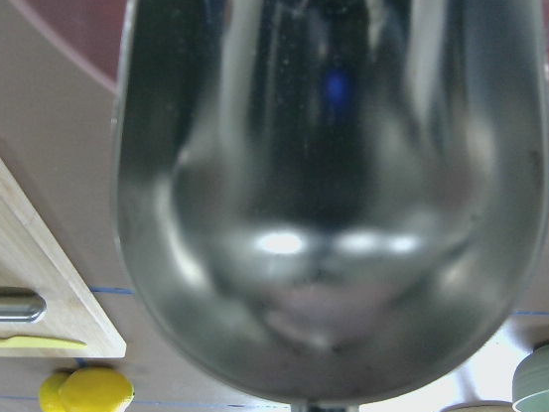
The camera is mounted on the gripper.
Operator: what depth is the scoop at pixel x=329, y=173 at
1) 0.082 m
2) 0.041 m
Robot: 1)
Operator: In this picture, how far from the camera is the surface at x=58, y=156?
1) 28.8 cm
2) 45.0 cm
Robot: 1)
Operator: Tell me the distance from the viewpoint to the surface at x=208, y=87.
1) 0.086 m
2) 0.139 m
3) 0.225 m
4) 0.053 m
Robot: 1)
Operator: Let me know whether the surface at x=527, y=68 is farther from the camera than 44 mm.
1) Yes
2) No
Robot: 1)
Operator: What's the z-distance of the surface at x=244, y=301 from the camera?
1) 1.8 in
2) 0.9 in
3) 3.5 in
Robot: 3)
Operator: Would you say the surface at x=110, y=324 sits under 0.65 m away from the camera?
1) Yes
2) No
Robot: 1)
